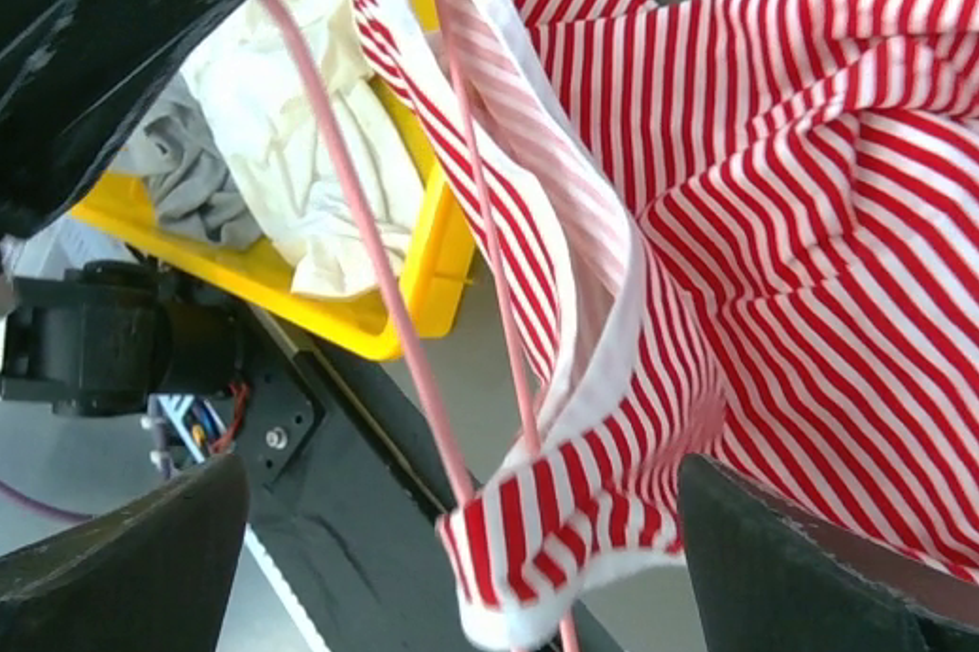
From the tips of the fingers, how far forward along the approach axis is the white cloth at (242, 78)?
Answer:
335 mm.
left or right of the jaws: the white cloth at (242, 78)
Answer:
Left.
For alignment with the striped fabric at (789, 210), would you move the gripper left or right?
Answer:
Right.
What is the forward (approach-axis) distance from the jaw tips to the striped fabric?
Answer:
140 mm.
